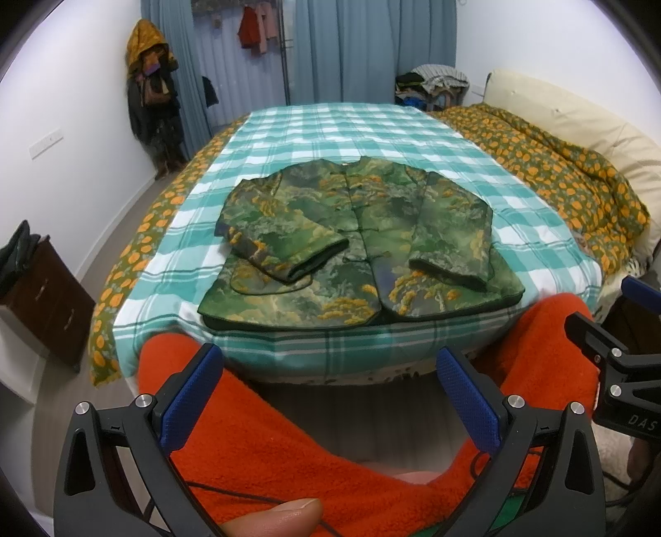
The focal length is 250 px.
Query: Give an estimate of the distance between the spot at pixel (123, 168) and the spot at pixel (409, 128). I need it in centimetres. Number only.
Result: 237.0
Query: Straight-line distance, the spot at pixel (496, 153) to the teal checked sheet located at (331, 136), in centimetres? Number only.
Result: 79.9
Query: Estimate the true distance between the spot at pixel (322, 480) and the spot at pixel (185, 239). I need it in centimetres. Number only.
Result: 57.8
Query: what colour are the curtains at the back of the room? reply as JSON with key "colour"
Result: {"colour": "blue"}
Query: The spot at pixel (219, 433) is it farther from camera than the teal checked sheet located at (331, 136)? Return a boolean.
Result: False
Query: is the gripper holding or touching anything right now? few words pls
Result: nothing, jaws are open and empty
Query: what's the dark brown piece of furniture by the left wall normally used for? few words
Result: storing things in drawers
